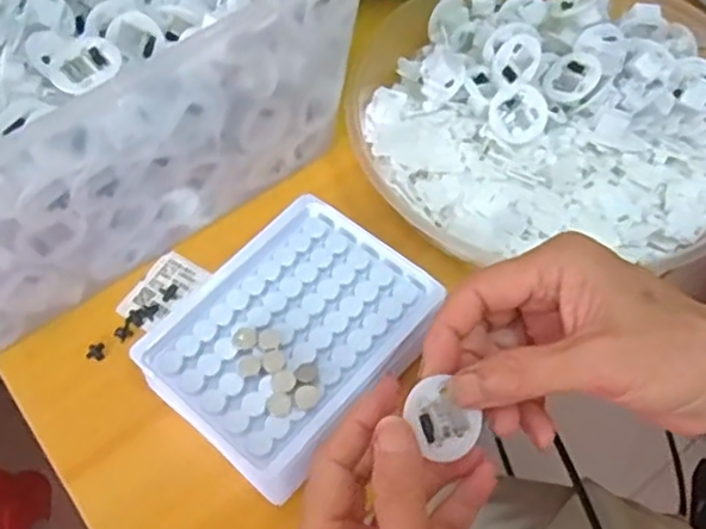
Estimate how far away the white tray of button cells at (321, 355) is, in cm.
36.4
